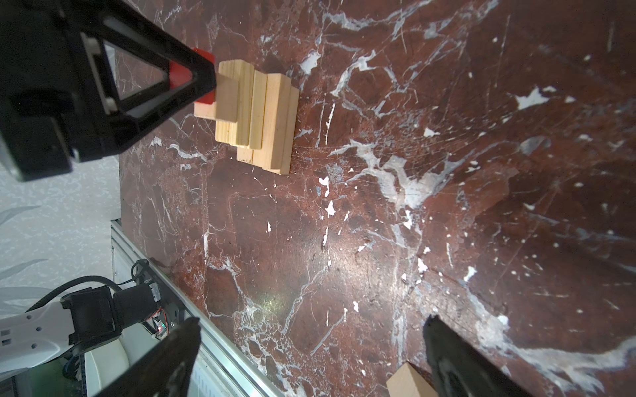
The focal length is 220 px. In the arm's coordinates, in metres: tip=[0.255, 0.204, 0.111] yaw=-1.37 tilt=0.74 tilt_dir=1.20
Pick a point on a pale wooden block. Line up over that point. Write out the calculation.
Pale wooden block: pixel (268, 157)
Going straight down, the gripper lands at: (386, 258)
Gap right in the image ≈ -0.098 m
Gap up in the image ≈ 0.075 m
Image right, in the arm's axes = (cos(yaw), sin(yaw)) = (cos(-1.37), sin(-1.37)) = (0.199, -0.980)
Image up, in the arm's axes = (-sin(yaw), cos(yaw)) = (0.980, 0.199)
Move = gap right · image right + gap up · image up = -0.098 · (0.199, -0.980) + 0.075 · (0.980, 0.199) = (0.054, 0.111) m
Target = tip + move = (0.255, 0.204) + (0.054, 0.111) = (0.309, 0.315) m
Distance to move = √(0.054² + 0.111²) = 0.123 m
Lined up already (within 0.02 m)? 0.123 ≥ 0.02, so no
